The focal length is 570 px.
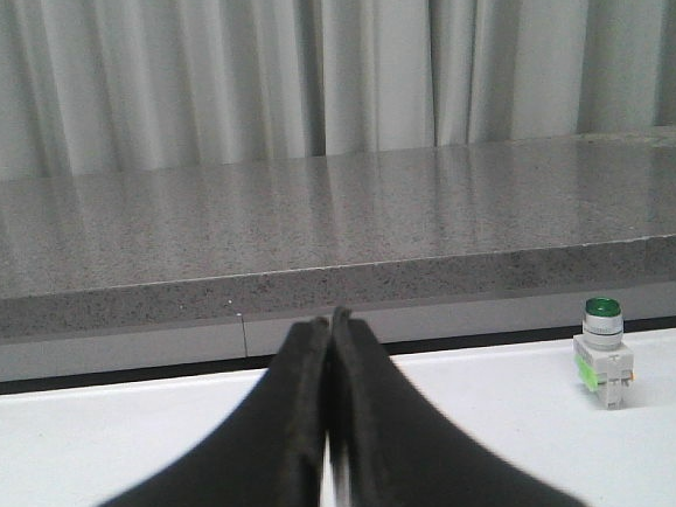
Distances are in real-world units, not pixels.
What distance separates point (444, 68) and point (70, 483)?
90.7 cm

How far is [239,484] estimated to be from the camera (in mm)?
65

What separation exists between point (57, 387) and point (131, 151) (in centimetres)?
64.8

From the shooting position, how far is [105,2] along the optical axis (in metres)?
0.99

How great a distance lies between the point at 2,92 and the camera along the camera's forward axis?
3.400 feet

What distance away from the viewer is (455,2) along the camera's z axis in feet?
3.30

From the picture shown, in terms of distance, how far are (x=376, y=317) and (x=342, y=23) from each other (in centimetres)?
67.2

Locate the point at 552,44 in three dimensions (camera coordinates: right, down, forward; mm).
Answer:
(409, -397, 1087)

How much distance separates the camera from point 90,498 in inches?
15.81

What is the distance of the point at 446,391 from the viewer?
1.606ft

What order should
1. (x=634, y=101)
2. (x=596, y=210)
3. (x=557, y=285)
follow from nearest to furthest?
1. (x=557, y=285)
2. (x=596, y=210)
3. (x=634, y=101)

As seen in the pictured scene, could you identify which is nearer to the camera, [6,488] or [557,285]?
[6,488]

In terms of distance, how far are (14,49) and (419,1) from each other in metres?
0.74

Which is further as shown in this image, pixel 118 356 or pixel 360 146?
pixel 360 146

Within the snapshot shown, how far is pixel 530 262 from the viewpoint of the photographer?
0.52 m

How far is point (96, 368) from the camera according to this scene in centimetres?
54.6

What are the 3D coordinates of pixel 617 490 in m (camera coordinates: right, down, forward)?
(0.175, 0.148, 0.374)

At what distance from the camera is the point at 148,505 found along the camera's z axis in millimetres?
61

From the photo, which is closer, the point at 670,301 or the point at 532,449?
the point at 532,449

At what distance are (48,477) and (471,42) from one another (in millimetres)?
943

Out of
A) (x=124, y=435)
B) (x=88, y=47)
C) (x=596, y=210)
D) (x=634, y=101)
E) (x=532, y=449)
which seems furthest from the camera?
(x=634, y=101)

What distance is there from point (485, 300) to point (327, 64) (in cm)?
64.8

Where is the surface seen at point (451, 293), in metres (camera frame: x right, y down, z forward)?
(0.104, 0.037, 0.530)
